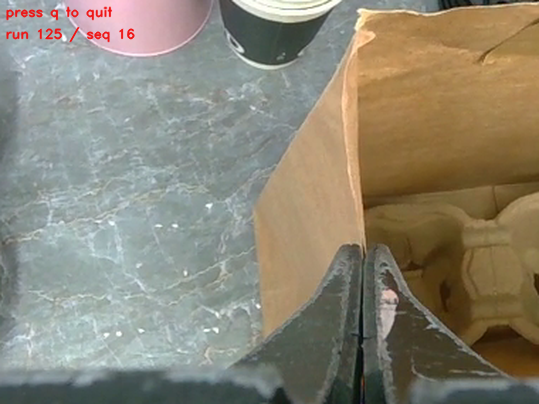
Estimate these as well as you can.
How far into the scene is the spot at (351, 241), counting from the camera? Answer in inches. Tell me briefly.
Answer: I'd estimate 5.9 inches.
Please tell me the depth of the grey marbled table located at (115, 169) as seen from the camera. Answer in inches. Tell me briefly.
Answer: It's roughly 17.3 inches from the lens.
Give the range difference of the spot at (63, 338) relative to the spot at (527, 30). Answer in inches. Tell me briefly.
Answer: The spot at (63, 338) is 9.5 inches farther back.
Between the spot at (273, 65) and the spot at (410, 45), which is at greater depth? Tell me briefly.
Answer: That's the spot at (273, 65).
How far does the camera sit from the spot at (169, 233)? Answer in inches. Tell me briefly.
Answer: Maybe 17.0 inches.
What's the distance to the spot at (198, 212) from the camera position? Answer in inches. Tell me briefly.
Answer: I'd estimate 17.2 inches.
